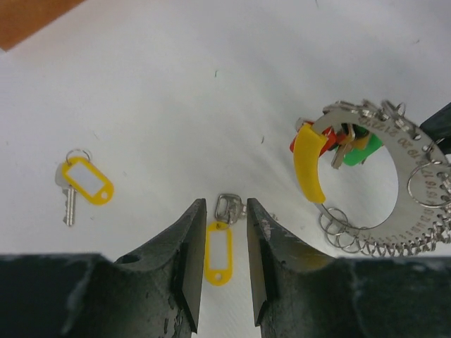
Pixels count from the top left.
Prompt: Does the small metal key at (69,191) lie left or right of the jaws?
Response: left

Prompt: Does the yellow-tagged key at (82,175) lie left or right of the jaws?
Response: left

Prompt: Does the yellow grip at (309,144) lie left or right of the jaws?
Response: right

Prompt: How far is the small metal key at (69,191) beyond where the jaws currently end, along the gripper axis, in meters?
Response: 0.047 m

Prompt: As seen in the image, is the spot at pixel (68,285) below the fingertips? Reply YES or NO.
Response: YES

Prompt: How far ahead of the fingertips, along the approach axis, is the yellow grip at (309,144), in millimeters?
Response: 46 mm

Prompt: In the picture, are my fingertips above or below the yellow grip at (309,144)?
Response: below

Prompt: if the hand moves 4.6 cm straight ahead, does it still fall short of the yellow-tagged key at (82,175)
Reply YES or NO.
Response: YES

